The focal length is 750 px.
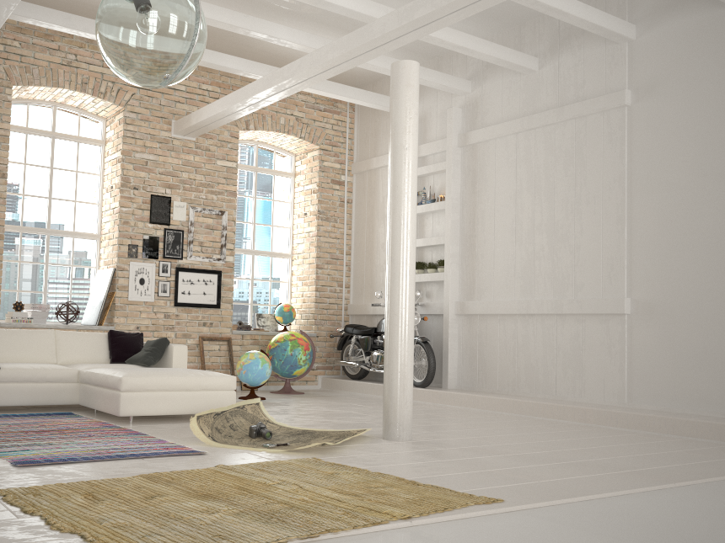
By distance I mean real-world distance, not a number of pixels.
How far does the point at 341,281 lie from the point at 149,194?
342cm

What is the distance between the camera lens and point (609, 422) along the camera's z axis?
7754 millimetres

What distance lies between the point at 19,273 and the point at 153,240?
5.80 feet

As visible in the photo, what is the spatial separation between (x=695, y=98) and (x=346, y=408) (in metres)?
4.80

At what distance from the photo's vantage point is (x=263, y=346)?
10.8 metres

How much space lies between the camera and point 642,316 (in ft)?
27.0

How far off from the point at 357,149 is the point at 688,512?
8.76 metres

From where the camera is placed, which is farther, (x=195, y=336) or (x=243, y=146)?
(x=243, y=146)

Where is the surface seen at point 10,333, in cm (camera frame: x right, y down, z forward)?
(-361, 64, 735)

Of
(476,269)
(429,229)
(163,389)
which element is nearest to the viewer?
(163,389)

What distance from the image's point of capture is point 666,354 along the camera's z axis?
26.2ft

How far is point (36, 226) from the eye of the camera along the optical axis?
947cm

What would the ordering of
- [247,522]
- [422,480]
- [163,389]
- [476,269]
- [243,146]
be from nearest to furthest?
[247,522]
[422,480]
[163,389]
[476,269]
[243,146]

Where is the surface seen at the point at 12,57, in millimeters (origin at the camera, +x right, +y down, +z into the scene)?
(-4236, -2606, 8721)

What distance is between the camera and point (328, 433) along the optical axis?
20.2 ft

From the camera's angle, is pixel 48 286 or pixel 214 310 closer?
pixel 48 286

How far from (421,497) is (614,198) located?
5568 millimetres

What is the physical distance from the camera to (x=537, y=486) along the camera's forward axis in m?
4.45

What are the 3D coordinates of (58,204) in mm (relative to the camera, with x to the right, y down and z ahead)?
(-4055, -908, 9668)

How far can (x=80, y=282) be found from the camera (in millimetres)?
9801

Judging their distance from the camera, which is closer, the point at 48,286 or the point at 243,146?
the point at 48,286

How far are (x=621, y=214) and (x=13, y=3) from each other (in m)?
6.37

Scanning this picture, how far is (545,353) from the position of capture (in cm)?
907
